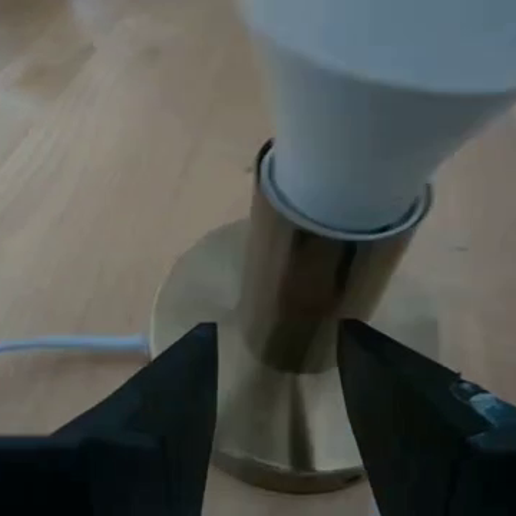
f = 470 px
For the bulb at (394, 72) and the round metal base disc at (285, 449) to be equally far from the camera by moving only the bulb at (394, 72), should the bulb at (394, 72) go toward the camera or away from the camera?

away from the camera

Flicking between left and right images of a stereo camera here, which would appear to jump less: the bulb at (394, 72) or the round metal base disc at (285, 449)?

the round metal base disc

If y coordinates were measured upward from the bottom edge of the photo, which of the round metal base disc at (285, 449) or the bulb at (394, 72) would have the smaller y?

the round metal base disc

